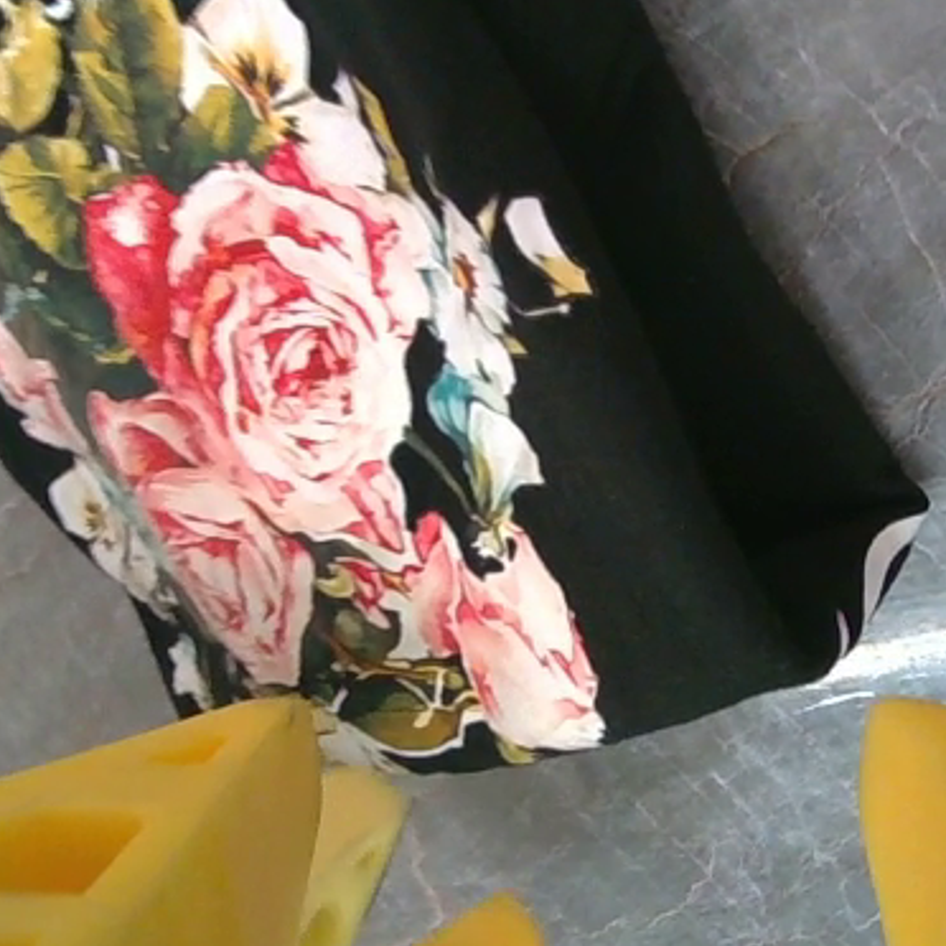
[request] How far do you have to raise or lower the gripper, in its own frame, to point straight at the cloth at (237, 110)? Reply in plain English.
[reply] The vertical component of the cloth's offset from the gripper axis, in the wrist image, is 34 millimeters up.
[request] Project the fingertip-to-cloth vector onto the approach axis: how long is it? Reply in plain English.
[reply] For the fingertips to be even with the cloth, the arm must advance 124 millimeters.
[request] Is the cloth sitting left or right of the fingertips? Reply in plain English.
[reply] Horizontally, the cloth is offset from the gripper to the left.
